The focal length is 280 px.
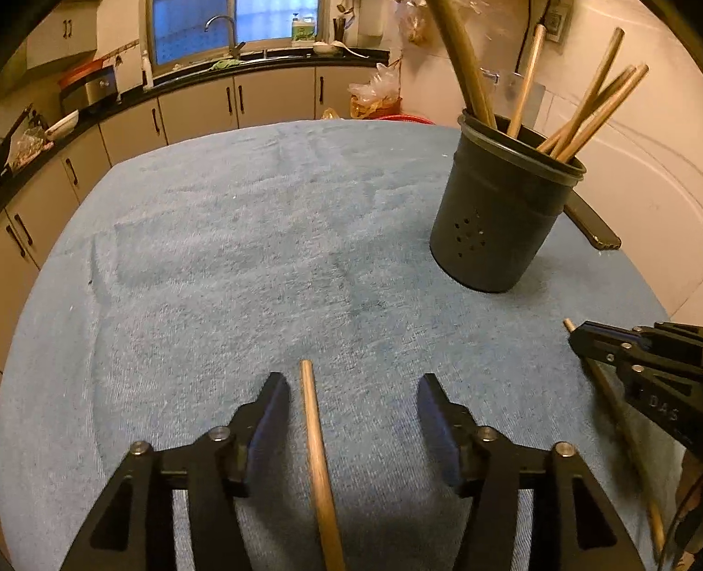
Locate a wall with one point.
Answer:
[651, 143]

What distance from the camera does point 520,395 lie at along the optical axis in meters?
0.125

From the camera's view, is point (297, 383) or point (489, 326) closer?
point (297, 383)

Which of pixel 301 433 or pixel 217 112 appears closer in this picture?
pixel 301 433

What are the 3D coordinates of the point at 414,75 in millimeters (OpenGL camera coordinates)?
(244, 830, -868)

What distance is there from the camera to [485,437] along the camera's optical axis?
2.71 inches

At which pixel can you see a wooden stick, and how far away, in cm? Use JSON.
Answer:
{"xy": [316, 456], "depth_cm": 10.0}

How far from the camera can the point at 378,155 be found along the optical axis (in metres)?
0.304

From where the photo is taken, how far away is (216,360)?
12.7 centimetres

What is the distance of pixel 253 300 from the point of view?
153 mm

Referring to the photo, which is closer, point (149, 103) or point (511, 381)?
point (511, 381)

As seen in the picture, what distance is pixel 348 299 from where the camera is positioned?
15.9 cm

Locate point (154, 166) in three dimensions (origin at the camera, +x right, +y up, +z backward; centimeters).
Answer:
(-26.0, 16.5, -28.6)

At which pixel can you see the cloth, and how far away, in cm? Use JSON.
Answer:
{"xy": [240, 267], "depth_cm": 16.9}

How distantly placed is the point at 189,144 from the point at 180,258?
0.278m

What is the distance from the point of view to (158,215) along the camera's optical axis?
0.683 feet

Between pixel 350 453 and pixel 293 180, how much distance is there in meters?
0.227

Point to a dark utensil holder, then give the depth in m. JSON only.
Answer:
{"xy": [503, 217], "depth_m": 0.133}

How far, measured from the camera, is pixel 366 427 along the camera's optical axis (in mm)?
112

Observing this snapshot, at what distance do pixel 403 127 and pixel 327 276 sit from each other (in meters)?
0.349

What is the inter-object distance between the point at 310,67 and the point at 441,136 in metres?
0.998
